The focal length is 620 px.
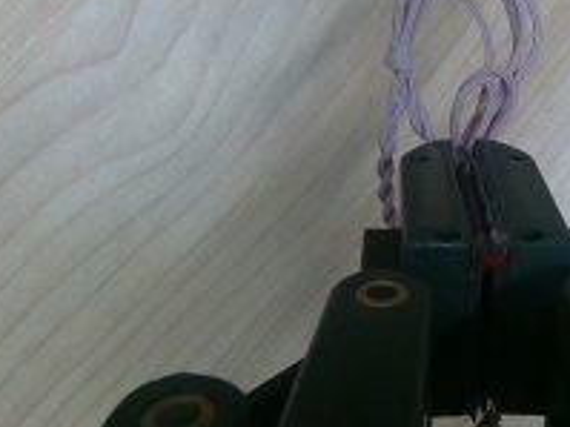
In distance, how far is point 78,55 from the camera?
0.17 metres

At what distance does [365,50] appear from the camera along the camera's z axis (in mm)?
152

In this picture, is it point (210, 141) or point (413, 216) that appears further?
point (210, 141)

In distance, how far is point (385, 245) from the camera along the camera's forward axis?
0.09 metres

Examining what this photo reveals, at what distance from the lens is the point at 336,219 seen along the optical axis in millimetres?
157

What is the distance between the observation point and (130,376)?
175 mm

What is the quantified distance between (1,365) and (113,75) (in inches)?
3.22

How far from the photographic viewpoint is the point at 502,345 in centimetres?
8.1

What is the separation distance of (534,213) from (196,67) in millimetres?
104

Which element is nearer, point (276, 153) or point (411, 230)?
point (411, 230)

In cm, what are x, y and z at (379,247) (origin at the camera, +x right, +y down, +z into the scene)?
(1.4, 0.5, 9.2)

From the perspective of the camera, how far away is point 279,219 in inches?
6.33

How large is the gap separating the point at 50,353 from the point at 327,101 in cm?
9.8

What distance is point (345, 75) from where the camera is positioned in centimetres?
15.4

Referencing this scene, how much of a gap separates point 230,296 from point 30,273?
0.05 m

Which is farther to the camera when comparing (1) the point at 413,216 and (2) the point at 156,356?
(2) the point at 156,356

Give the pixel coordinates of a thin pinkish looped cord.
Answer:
(462,44)

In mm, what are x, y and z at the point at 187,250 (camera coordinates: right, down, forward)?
(-24, 9, 167)
